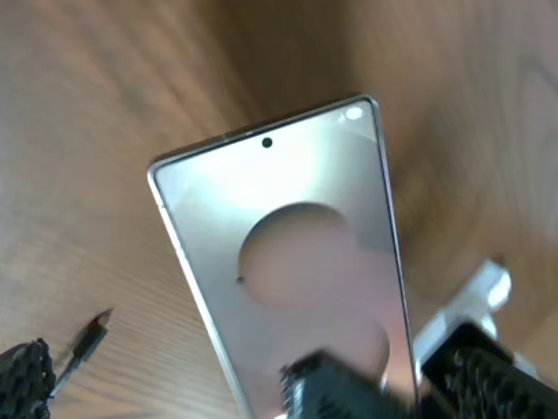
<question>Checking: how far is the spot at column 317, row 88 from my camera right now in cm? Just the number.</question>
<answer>27.4</answer>
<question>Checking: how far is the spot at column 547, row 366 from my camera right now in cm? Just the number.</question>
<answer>83.3</answer>
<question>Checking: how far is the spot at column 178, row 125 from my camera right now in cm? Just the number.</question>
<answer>23.6</answer>
